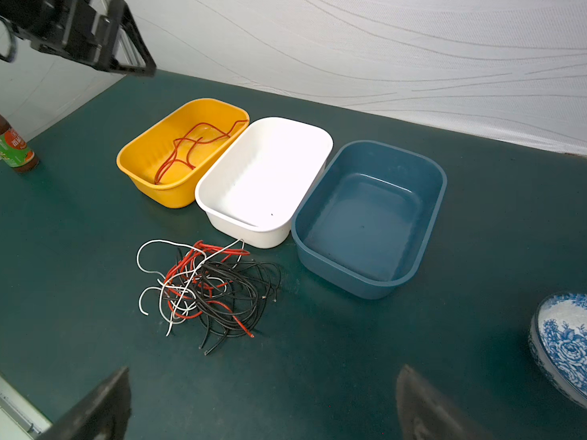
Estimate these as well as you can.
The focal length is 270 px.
If the photo were rotated a quarter turn counterclockwise, would the blue-patterned bowl at (581, 334) end up nearer the top or bottom?
Top
Tapping the blue-patterned bowl at (581, 334) on its right edge sends it which way, away from the centre or toward the centre of the image?
Toward the centre
